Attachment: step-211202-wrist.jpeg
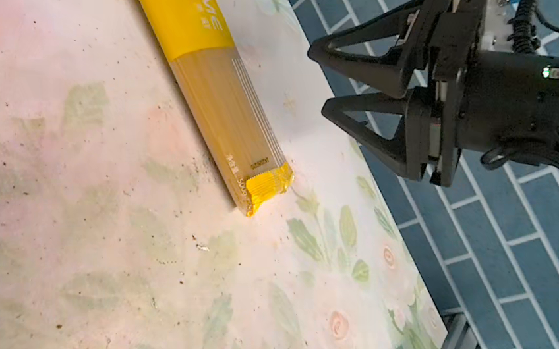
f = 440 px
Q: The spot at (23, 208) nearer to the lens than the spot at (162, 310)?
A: Yes.
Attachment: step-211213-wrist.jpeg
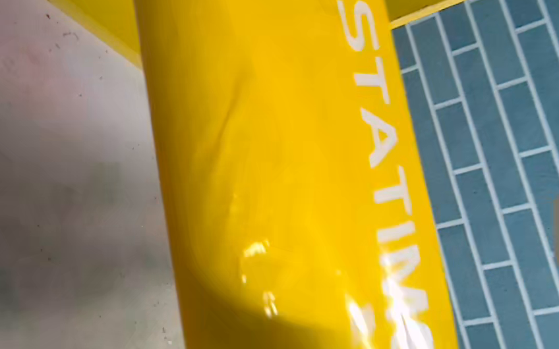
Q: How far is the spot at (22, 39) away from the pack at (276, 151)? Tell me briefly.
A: It comes to 0.241 meters.
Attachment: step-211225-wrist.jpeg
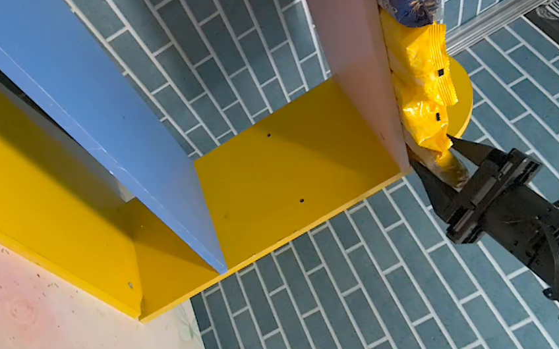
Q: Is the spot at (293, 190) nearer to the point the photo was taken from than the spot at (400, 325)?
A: Yes.
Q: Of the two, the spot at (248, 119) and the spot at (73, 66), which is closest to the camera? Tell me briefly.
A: Going with the spot at (73, 66).
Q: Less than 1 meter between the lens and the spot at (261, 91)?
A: Yes.
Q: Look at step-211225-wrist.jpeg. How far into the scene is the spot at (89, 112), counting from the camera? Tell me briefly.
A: It's 0.386 meters away.
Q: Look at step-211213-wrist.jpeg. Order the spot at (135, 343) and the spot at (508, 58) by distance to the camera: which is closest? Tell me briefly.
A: The spot at (135, 343).
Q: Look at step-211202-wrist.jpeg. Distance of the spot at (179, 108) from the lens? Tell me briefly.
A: Depth: 0.360 meters.
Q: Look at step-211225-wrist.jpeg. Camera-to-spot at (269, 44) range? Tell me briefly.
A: About 0.762 meters from the camera.
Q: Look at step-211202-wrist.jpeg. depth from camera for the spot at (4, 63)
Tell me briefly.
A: Maybe 0.253 meters.
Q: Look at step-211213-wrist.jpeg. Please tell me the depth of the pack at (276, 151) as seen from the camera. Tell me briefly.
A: 0.097 meters or so.
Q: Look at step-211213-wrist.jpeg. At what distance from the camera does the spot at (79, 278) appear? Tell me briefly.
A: I'd estimate 0.260 meters.
